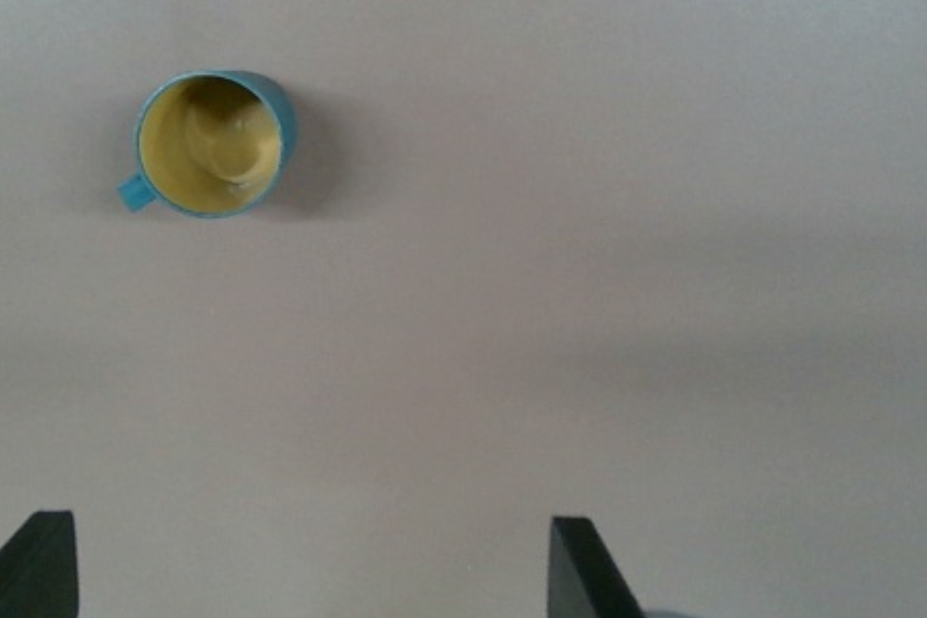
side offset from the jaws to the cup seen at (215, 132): left: 9.1 centimeters
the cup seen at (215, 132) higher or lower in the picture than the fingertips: higher
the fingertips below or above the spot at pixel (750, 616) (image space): above
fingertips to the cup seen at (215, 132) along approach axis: 37.8 centimeters
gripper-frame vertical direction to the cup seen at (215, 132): up
